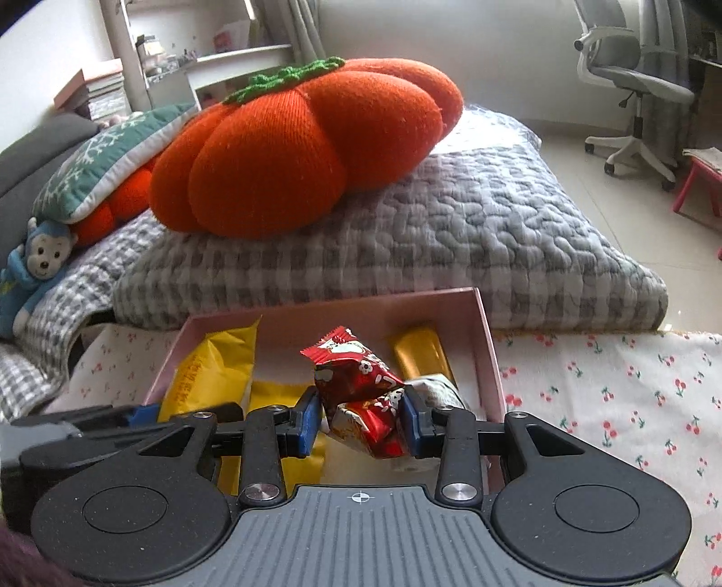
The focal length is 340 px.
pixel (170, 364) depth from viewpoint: 25.0 centimetres
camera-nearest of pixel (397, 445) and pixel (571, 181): pixel (397, 445)
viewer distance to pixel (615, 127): 138.0 centimetres
